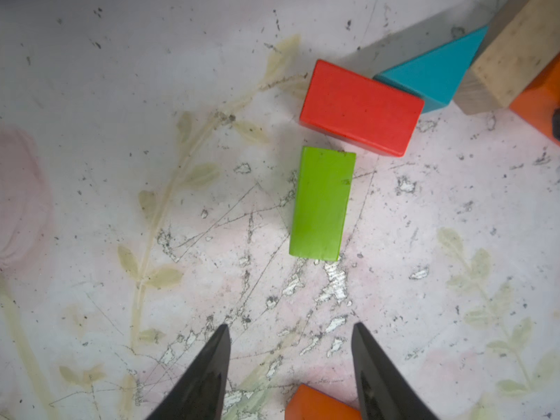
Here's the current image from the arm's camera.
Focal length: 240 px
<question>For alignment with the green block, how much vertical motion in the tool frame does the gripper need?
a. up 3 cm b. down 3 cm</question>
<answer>a.</answer>
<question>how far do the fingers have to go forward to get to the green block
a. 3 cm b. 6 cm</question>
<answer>b.</answer>
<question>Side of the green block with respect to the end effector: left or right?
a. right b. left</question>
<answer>a.</answer>
